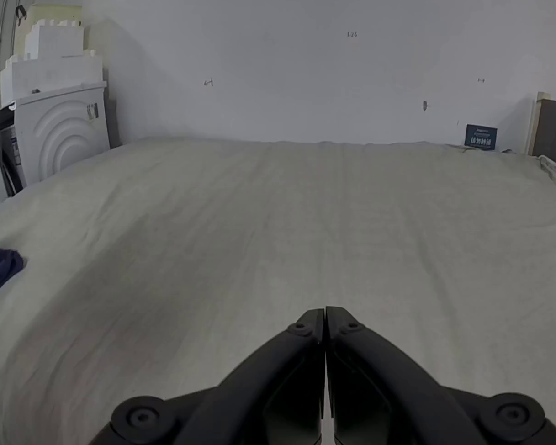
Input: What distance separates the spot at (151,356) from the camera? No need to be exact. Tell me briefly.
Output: Estimated at 22 centimeters.
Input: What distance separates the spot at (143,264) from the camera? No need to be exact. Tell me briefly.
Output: Estimated at 34 centimeters.
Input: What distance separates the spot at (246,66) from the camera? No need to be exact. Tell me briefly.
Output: Estimated at 99 centimeters.
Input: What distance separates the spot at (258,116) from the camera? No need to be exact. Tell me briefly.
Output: Estimated at 109 centimeters.
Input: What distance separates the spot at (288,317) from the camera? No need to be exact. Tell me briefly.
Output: Estimated at 26 centimeters.
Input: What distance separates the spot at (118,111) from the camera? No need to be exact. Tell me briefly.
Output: Estimated at 122 centimeters.
